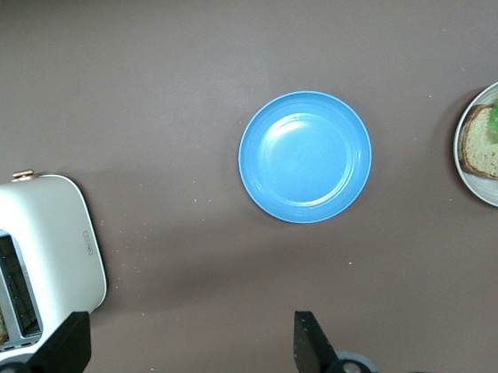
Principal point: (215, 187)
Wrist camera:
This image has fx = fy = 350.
How would the fingertips need to move, in meters along the camera axes x right, y down, z forward, to reach the toaster? Give x, y, z.

[-0.211, -0.019, 0.245]

